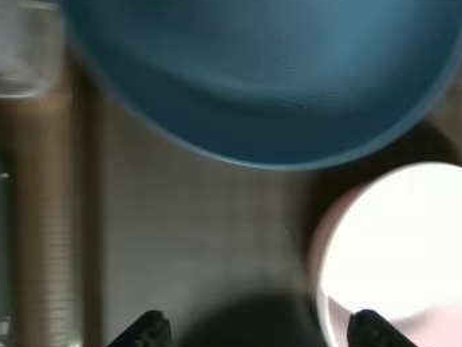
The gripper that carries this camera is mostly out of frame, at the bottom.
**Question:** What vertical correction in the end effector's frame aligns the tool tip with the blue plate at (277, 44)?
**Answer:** It's 3.3 centimetres up.

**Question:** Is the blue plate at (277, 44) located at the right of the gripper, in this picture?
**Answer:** yes

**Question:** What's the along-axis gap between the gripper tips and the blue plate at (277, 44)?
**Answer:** 17.8 centimetres more.

